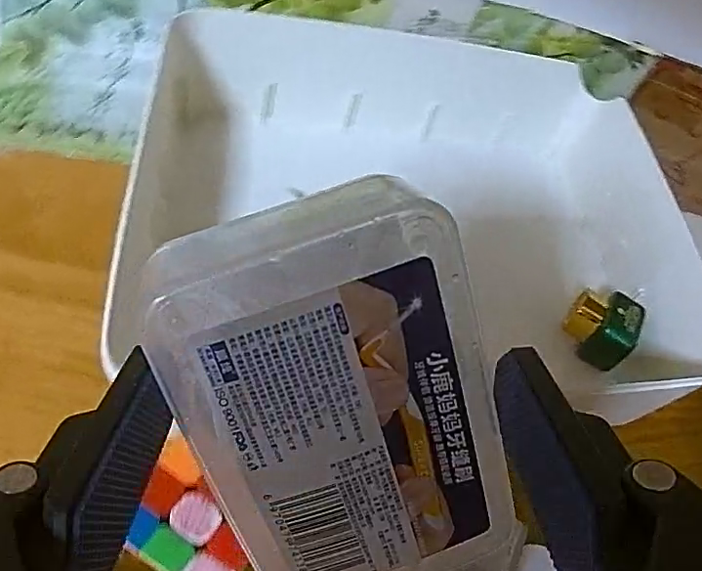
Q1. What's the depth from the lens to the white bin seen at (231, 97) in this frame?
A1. 0.387 metres

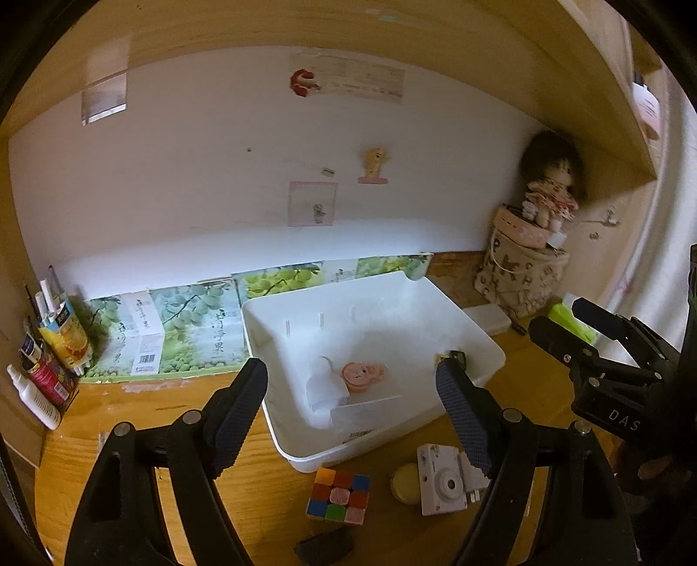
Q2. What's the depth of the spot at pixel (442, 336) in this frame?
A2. 0.434 metres

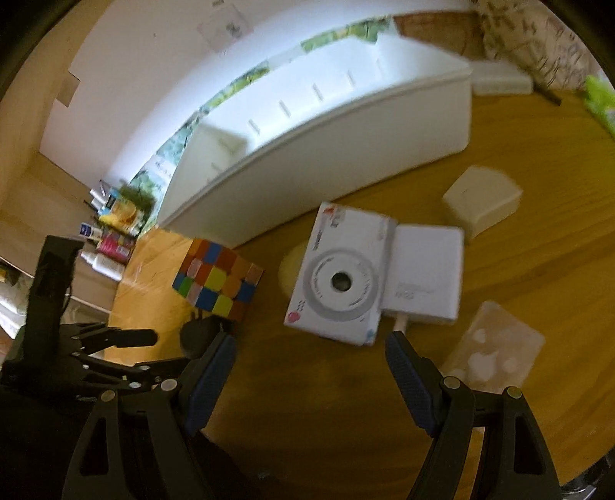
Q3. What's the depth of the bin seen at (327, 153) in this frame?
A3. 0.182 metres

